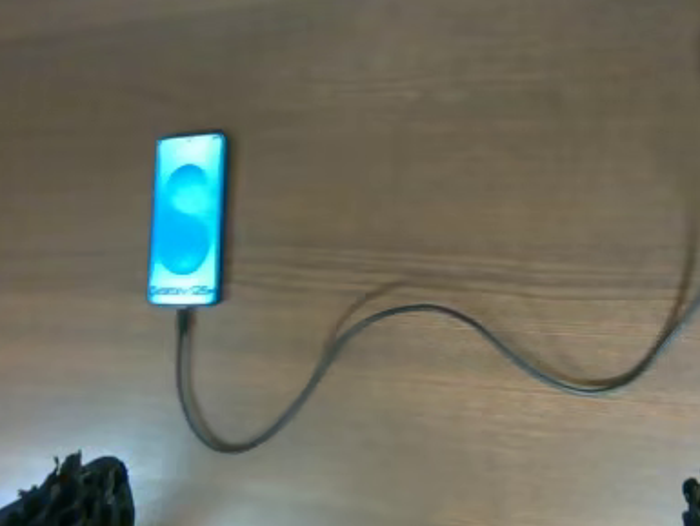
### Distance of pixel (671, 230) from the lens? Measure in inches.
~16.3 inches

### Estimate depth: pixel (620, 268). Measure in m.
~0.424 metres

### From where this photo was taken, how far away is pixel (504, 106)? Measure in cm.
~47.3 centimetres

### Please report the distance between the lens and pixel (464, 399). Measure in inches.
~17.9 inches

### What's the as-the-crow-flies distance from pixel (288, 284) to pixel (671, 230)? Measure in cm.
~31.5 centimetres

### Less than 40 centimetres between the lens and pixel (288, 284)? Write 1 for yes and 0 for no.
0

